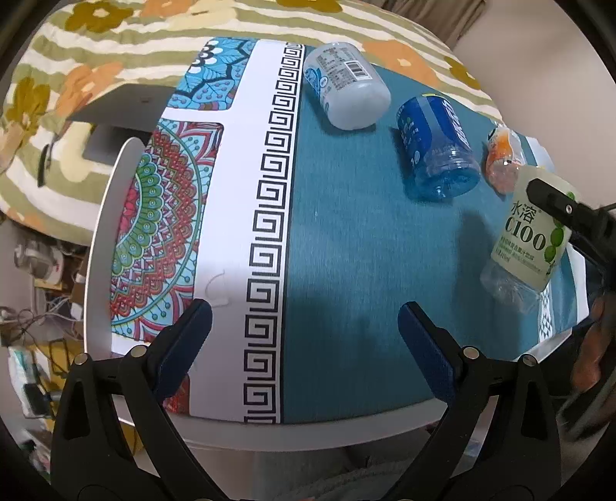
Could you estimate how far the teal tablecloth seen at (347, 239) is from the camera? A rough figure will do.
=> Approximately 181 millimeters.
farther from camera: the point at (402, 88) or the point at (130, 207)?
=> The point at (402, 88).
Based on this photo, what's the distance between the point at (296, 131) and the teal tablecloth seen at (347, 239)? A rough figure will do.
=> Approximately 105 millimeters.
